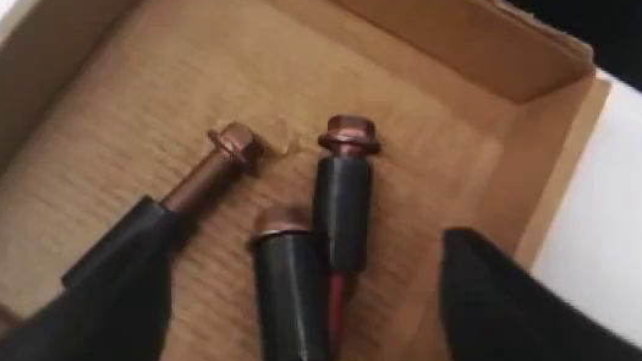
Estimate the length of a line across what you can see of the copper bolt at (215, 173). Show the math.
Physical span ≈ 3.5 cm
Endpoints: (187, 215), (247, 127)
Span in pixels = √((247 - 187)² + (215 - 127)²) = 107 px
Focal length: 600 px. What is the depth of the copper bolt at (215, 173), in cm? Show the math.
Depth = focal length × physical span / span in pixels = 600 × 3.5 / 107 = 19.6 cm
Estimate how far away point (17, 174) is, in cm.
20.3
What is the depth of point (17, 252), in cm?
19.5
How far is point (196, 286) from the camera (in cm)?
19.6
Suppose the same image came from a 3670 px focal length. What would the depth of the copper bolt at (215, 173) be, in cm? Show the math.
Depth = focal length × physical span / span in pixels = 3670 × 3.5 / 107 = 120.0 cm
